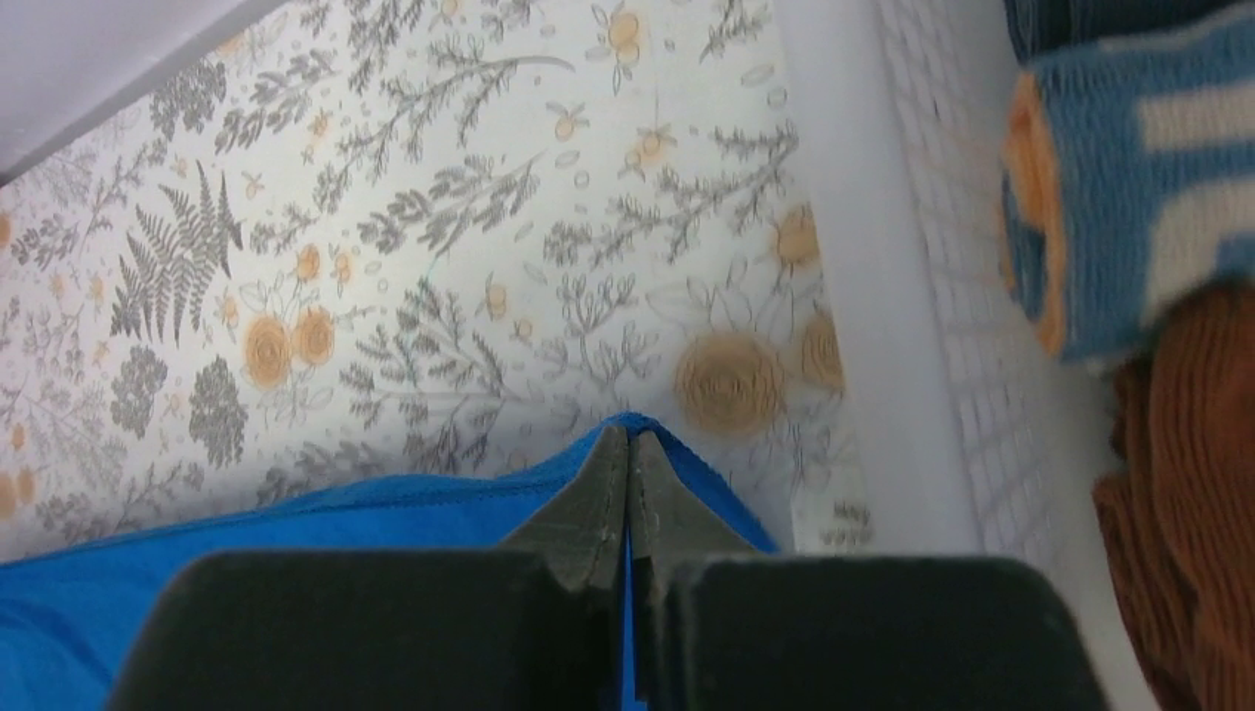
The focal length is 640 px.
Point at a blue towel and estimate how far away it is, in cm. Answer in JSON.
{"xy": [1131, 141], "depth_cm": 10.9}
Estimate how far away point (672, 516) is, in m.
0.092
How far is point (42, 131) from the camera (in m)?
0.466
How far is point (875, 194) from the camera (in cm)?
11.5
